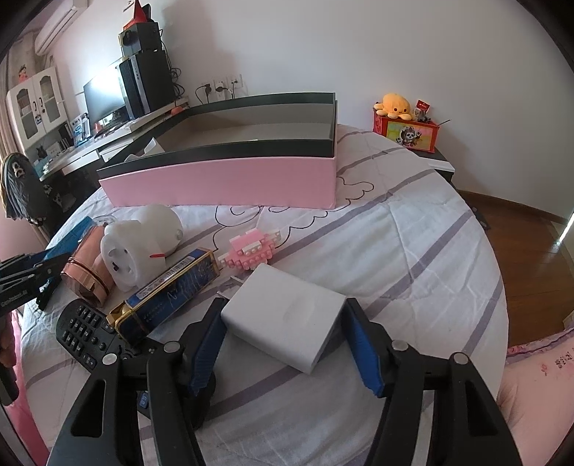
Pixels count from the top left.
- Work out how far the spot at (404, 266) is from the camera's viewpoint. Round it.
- 13 centimetres
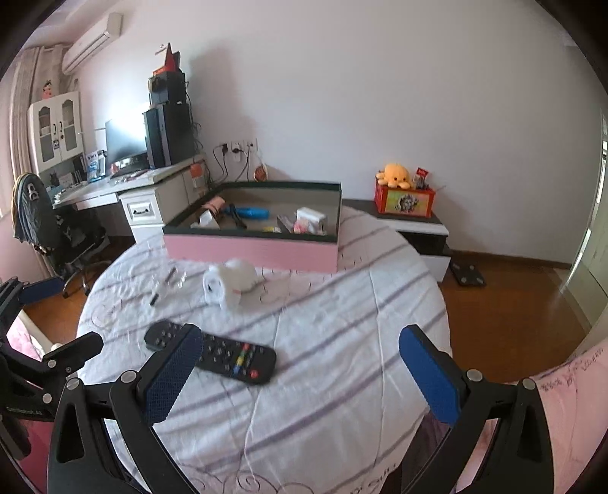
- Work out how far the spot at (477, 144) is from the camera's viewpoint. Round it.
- 105 centimetres
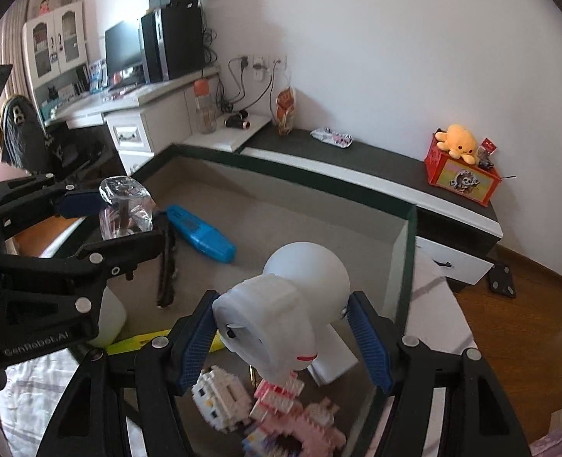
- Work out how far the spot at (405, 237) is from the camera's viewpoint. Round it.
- 18 centimetres
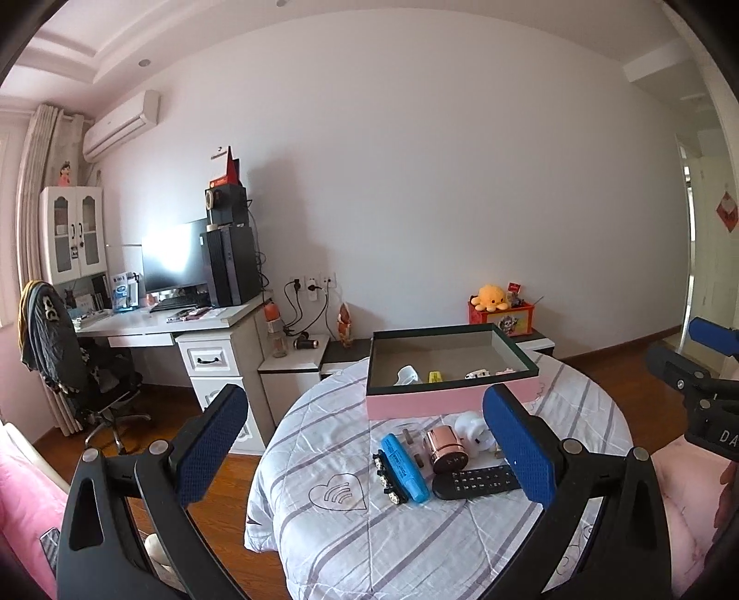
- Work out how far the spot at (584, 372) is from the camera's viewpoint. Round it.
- 151 centimetres
